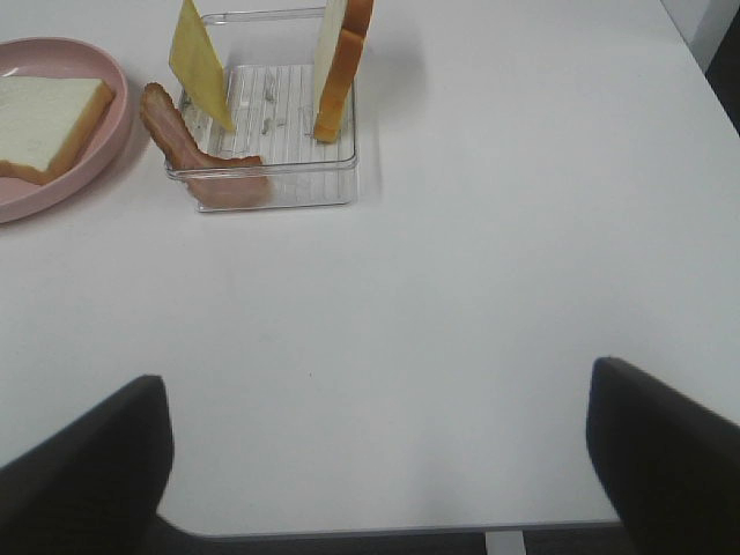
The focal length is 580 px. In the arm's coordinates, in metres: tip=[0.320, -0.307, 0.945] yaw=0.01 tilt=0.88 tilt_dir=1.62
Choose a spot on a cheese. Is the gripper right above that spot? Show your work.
Cheese: at (200, 65)
Spot straight below the gripper: (378, 515)
Gap right in the picture ≈ -0.139 m
Gap up in the picture ≈ 0.333 m
Picture right, in the arm's axes = (cos(yaw), sin(yaw)) = (cos(0.01), sin(0.01)) = (1.000, 0.010)
Picture up, in the arm's axes = (-sin(yaw), cos(yaw)) = (-0.010, 1.000)
Move = gap right · picture right + gap up · picture up = -0.139 · (1.000, 0.010) + 0.333 · (-0.010, 1.000) = (-0.142, 0.332) m
New position = tip + move = (0.320, -0.307) + (-0.142, 0.332) = (0.178, 0.025) m
Length of the move = √((-0.142)² + 0.332²) = 0.361 m
Lined up (within 0.02 m)? 0.361 ≥ 0.02, so no
